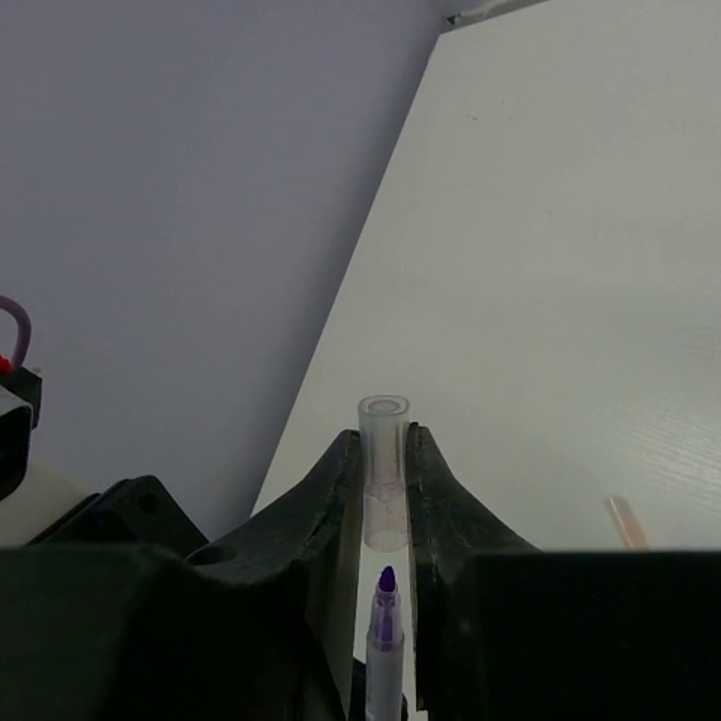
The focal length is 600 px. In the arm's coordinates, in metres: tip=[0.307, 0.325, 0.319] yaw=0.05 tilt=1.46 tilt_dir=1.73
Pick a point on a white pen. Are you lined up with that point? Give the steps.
White pen: at (386, 642)
Spot straight below the gripper: (387, 441)
Offset right in the picture ≈ -0.029 m
Offset up in the picture ≈ -0.042 m
Picture right, in the arm's axes = (cos(yaw), sin(yaw)) = (cos(0.05), sin(0.05)) = (0.999, 0.050)
Picture up, in the arm's axes = (-sin(yaw), cos(yaw)) = (-0.050, 0.999)
Move = offset right * picture right + offset up * picture up = -0.029 * (0.999, 0.050) + (-0.042) * (-0.050, 0.999) = (-0.027, -0.043) m
Target = tip + move = (0.307, 0.325) + (-0.027, -0.043) = (0.280, 0.282) m
Distance to move = sqrt((-0.027)^2 + (-0.043)^2) = 0.051 m
Lined up (within 0.02 m)? 0.051 >= 0.02, so no
